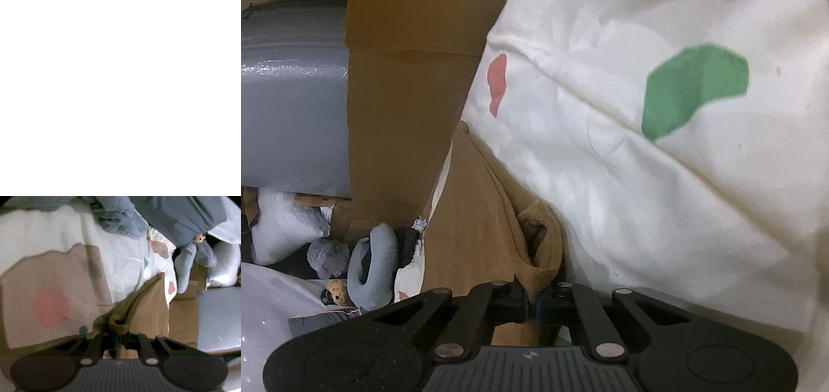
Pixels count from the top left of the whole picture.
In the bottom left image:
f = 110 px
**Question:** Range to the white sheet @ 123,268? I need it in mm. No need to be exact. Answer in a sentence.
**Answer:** That's 182 millimetres.

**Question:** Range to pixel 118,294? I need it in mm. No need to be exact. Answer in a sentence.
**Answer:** That's 171 millimetres.

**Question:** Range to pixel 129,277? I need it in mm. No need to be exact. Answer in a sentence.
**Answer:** That's 197 millimetres.

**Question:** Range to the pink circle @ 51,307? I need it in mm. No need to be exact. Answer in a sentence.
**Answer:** That's 82 millimetres.

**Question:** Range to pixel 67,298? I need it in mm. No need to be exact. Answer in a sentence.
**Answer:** That's 96 millimetres.

